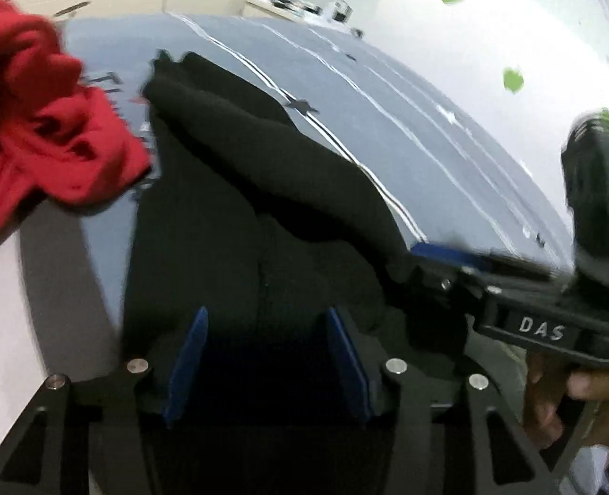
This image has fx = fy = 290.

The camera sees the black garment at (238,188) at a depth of 7.1 inches.
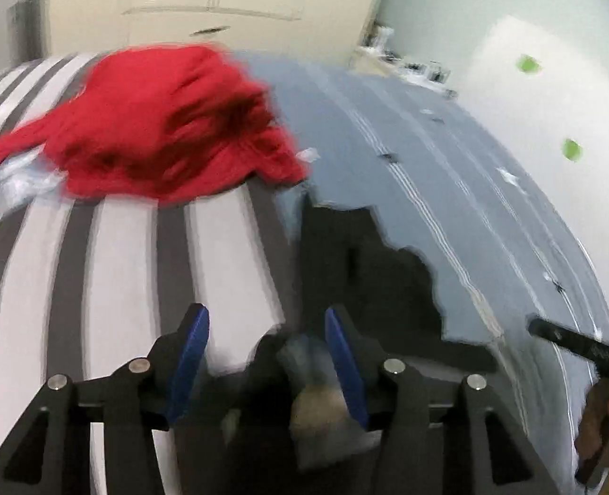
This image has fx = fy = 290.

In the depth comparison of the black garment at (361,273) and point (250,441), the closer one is point (250,441).
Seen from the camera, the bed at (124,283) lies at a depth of 8.1 inches.
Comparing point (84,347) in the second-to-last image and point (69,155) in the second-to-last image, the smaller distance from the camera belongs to point (84,347) in the second-to-last image.
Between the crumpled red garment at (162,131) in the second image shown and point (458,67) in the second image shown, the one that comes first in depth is the crumpled red garment at (162,131) in the second image shown.
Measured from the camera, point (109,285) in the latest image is 7.8 inches away.
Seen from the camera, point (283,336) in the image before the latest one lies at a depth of 5.3 inches.
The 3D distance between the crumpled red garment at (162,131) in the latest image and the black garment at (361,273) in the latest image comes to 9.0 inches.
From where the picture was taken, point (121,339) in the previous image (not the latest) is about 4.2 inches away.
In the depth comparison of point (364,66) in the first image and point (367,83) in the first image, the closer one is point (367,83) in the first image.
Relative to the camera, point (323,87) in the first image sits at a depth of 14.1 inches.
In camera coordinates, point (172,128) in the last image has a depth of 8.8 inches.
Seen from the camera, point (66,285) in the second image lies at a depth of 7.2 inches.
